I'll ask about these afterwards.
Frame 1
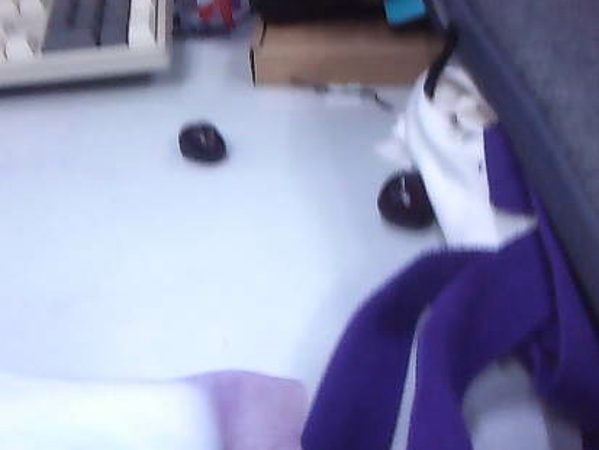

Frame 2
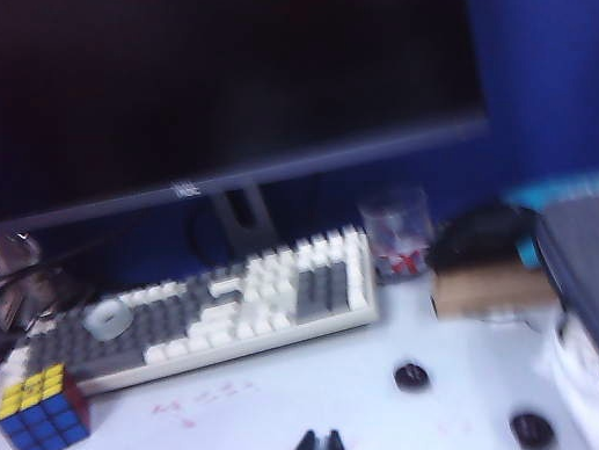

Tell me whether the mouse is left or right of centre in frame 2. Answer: right
